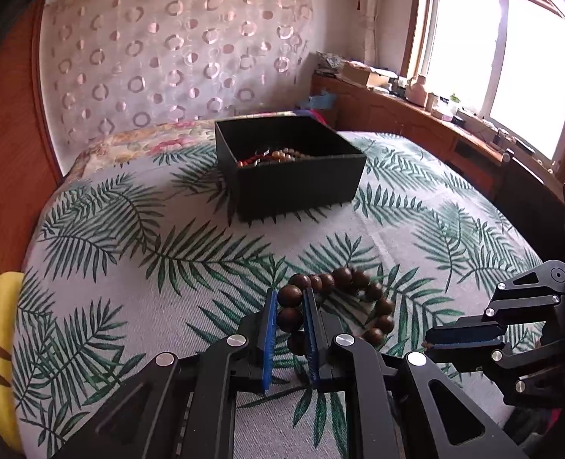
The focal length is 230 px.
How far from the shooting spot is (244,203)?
0.20m

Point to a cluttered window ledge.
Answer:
(423,93)

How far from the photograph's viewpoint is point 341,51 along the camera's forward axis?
1.77 metres

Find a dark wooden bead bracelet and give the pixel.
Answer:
[366,286]

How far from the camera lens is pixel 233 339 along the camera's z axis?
0.08m

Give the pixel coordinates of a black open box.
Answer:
[291,176]

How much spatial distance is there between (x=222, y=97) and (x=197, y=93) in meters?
0.23

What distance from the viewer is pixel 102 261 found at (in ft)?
0.53

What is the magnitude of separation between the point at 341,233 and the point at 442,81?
6.641 feet

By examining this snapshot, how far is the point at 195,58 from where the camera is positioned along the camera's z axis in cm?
141.9

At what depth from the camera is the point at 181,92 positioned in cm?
156.8

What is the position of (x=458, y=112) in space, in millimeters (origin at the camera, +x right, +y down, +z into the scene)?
(1221, -844, 1138)

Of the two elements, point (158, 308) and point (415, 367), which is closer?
point (415, 367)

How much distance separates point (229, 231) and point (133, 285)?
0.314 ft

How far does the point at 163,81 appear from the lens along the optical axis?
4.701 ft

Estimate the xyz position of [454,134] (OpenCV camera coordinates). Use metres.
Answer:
(0.950, -0.539, 0.959)

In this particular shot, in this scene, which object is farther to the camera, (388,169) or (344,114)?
(344,114)

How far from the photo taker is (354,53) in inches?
66.24

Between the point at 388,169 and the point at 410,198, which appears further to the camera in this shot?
the point at 388,169

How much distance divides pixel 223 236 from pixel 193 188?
3.35 inches

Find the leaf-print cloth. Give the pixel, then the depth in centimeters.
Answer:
[139, 264], 16.7 centimeters
